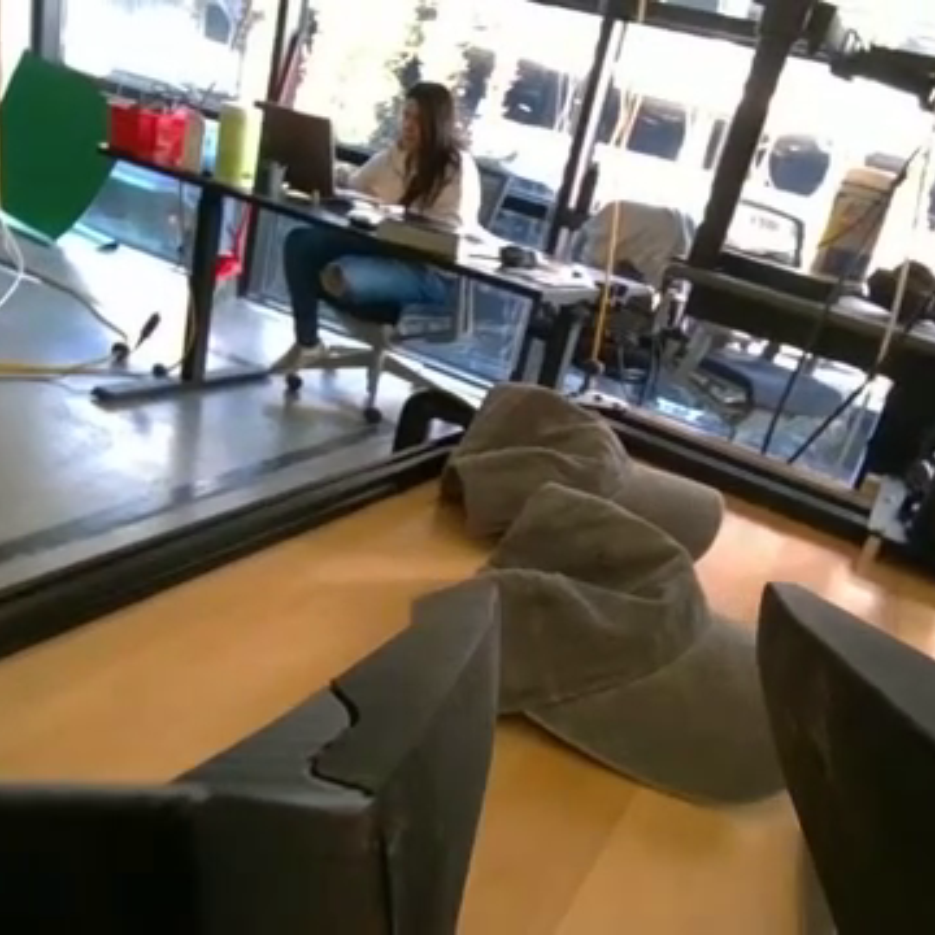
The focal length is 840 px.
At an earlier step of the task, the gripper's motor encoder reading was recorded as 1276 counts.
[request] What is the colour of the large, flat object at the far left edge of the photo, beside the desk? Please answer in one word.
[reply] Green
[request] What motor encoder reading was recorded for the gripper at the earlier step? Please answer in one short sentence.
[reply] The recorded motor encoder reading was 1276 counts.
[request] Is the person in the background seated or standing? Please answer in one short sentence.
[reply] The person is seated.
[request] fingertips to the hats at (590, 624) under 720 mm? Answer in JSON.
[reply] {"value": true}
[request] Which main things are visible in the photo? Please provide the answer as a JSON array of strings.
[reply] ["caps", "wooden table", "gripper fingers", "person", "desk", "office chair", "windows", "cables"]
